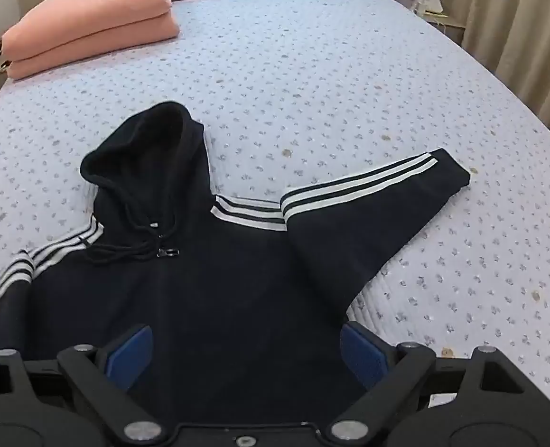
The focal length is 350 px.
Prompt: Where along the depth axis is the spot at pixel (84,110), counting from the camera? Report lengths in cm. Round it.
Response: 77 cm.

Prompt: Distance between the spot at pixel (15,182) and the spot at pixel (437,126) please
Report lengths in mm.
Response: Looks like 971 mm.

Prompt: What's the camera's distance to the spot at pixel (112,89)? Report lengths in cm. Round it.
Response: 83 cm or so.

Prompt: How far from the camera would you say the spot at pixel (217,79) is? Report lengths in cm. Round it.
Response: 85 cm, roughly.

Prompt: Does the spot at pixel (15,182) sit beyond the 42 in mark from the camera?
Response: No.

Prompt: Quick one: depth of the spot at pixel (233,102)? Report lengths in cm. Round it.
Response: That's 78 cm.

